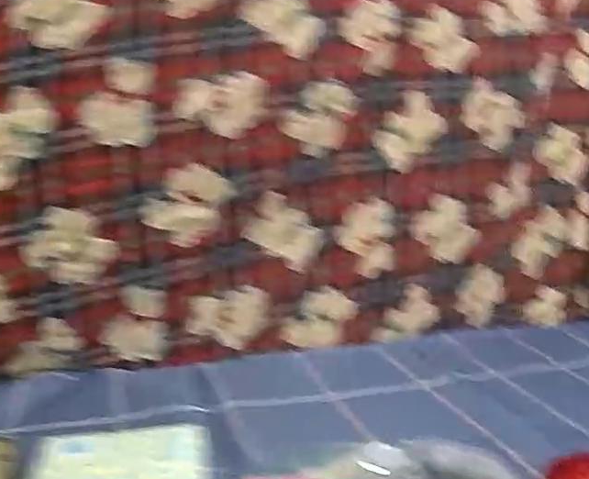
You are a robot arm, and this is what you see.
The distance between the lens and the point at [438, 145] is 584 mm.
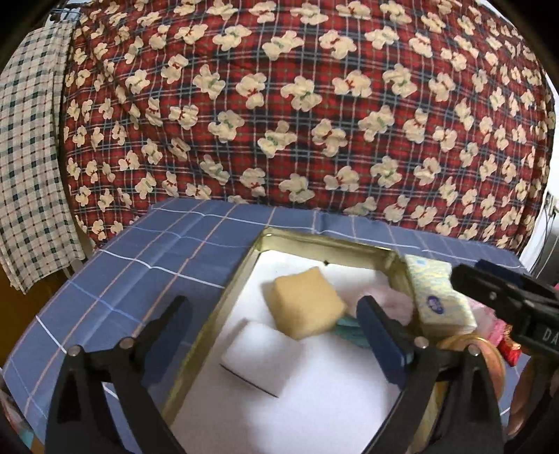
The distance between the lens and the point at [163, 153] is 466 mm.
